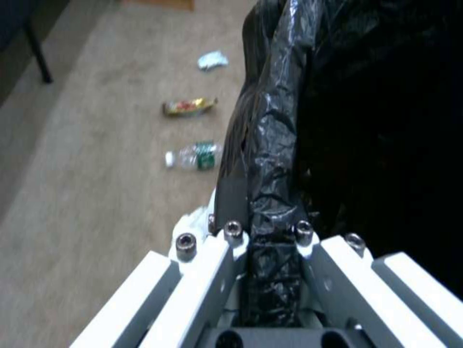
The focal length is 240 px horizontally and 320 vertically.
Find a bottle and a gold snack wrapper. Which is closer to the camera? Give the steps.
Bottle: pixel (201, 156), depth: about 69.8 cm
Gold snack wrapper: pixel (198, 105), depth: about 85.8 cm
Comparison: 69.8 < 85.8
Answer: bottle
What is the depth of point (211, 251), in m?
0.08
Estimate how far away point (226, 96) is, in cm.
94.9
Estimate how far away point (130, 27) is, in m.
1.09
